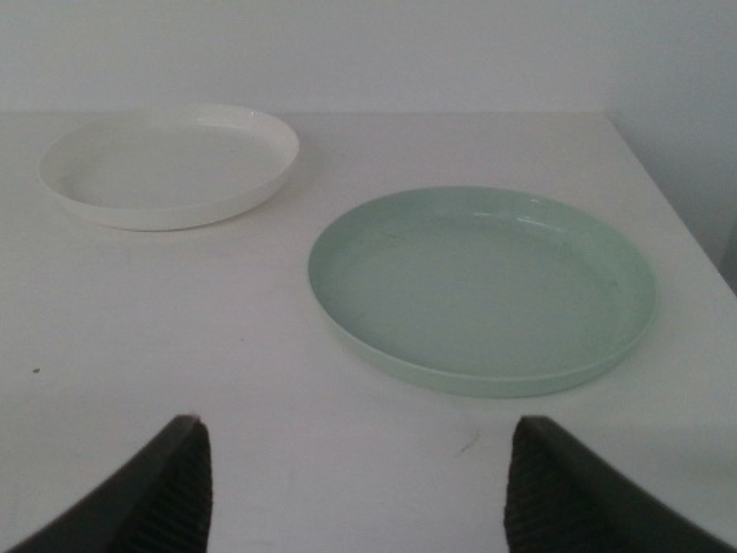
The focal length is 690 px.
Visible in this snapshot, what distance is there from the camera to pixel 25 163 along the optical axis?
528 millimetres

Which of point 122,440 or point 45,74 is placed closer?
point 122,440

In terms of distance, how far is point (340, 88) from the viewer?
2.013 feet

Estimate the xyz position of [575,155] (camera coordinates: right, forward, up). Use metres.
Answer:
(0.160, 0.552, 0.094)

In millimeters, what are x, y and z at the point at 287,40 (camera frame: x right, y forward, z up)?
(-69, 592, 201)

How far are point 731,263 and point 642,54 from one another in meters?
0.22

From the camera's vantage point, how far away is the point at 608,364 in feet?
1.12

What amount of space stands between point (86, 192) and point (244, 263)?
0.502ft

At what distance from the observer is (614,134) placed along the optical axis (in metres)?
0.59

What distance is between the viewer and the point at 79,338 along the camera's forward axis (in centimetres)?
36.1

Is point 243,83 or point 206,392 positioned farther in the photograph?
point 243,83

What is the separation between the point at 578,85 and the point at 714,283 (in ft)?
0.85

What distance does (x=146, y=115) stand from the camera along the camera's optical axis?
57.6 centimetres

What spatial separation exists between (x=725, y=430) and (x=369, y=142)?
1.127ft

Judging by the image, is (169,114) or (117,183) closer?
(117,183)

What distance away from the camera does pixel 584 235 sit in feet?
1.43

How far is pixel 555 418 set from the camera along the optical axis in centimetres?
32.5

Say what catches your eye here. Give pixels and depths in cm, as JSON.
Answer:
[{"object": "green bowl", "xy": [482, 288], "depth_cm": 40.6}, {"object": "white bowl", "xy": [174, 163], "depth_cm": 53.2}]
